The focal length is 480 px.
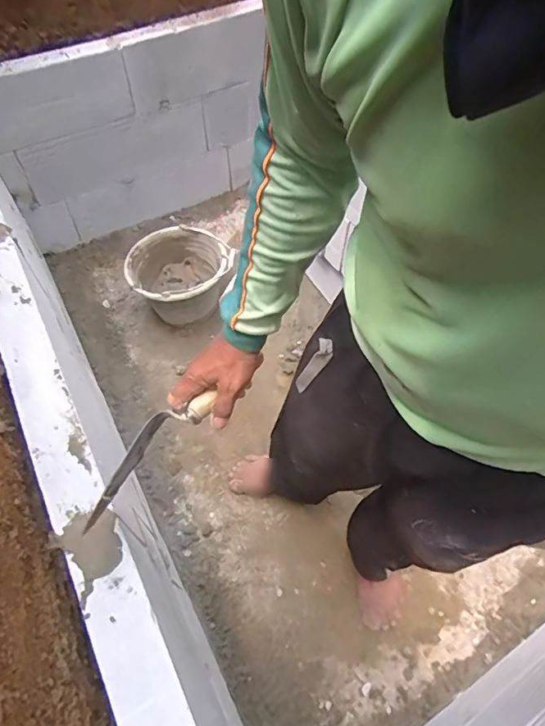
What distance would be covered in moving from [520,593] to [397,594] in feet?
0.883

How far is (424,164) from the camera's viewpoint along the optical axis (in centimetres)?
23.2

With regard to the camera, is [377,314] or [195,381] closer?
[377,314]

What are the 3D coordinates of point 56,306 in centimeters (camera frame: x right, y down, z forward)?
(-54.1, -14.1, 118.7)

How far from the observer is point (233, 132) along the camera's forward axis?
1603 millimetres

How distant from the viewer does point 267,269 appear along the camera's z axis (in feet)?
1.718

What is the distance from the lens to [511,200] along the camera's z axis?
0.715 feet

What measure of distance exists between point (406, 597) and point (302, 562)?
0.237m

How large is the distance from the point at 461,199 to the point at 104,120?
4.663 feet

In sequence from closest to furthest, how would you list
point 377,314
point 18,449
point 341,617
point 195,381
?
point 377,314
point 195,381
point 18,449
point 341,617

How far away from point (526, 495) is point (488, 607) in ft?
2.601

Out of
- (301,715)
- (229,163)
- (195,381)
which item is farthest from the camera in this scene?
(229,163)

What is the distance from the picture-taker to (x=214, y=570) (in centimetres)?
113.0

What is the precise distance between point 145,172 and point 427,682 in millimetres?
1571

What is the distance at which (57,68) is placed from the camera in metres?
1.222

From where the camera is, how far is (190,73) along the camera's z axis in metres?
1.421

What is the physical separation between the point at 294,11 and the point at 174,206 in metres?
1.520

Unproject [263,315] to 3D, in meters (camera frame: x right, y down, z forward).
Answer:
(-0.011, -0.056, 0.561)

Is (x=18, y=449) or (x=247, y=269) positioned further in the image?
(x=18, y=449)

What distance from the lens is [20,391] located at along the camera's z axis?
2.304 feet

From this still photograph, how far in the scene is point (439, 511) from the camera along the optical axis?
569 mm

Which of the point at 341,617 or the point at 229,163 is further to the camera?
the point at 229,163

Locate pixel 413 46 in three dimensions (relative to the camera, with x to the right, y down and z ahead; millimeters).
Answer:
(58, -131, 198)
